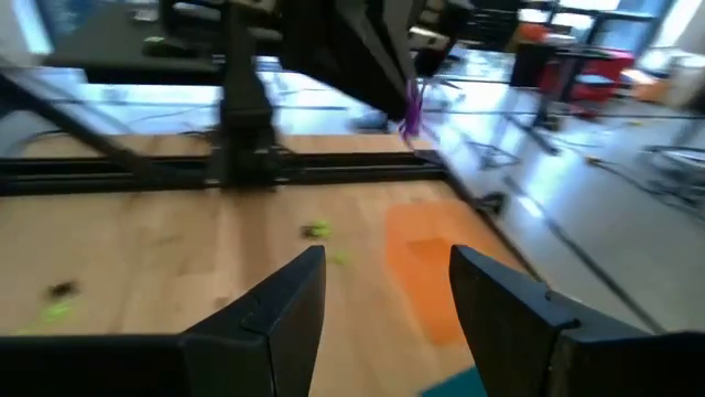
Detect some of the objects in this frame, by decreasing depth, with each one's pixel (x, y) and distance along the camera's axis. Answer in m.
1. red container: [611, 70]; 3.835 m
2. orange mat: [420, 237]; 0.552 m
3. small dark brown object: [307, 232]; 0.532 m
4. small dark brown object: [62, 290]; 0.397 m
5. small green object: [57, 311]; 0.377 m

